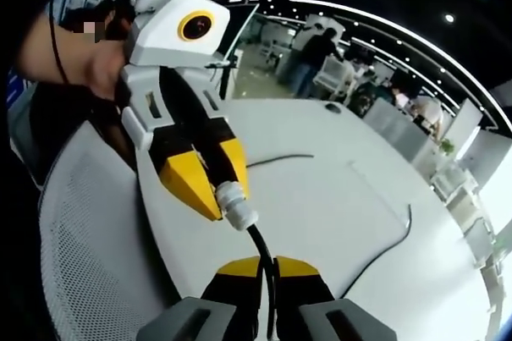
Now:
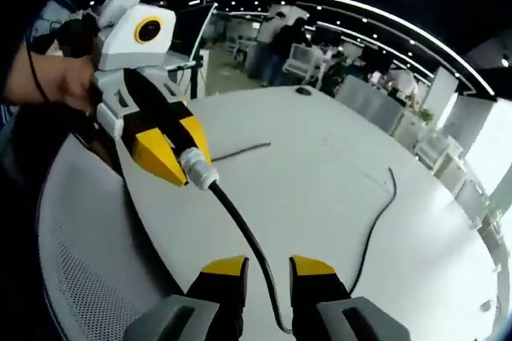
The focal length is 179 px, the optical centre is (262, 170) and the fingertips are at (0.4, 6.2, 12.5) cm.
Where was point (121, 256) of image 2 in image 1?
[124, 259]
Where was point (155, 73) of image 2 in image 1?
[195, 76]
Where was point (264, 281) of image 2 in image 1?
[267, 287]
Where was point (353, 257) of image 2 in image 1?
[347, 275]
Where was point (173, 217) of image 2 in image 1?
[184, 227]
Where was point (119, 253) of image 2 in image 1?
[123, 255]
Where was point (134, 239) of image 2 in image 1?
[140, 242]
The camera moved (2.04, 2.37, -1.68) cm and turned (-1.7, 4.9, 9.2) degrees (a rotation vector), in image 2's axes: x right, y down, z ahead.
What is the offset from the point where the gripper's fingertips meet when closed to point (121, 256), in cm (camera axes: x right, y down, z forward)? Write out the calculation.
Match in image 1: (124, 259)
Lens distortion: too large to triangulate
Depth by eye ≈ 18.9 cm
Right of the camera ≈ -21.9 cm
Down from the camera ≈ 13.4 cm
From the fingertips = (right, down, depth) - fingertips = (-21.9, 13.4, 18.9) - (0.4, 6.2, 12.5) = (-22.3, 7.2, 6.4) cm
Is that point where the fingertips would close? no
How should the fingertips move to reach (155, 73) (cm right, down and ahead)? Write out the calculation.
Match in image 1: (195, 76)
Lens distortion: too large to triangulate
Depth by eye ≈ 13.4 cm
Right of the camera ≈ -10.5 cm
Down from the camera ≈ -9.6 cm
From the fingertips = (right, down, depth) - fingertips = (-10.5, -9.6, 13.4) - (0.4, 6.2, 12.5) = (-10.9, -15.8, 0.9) cm
Is that point where the fingertips would close? no
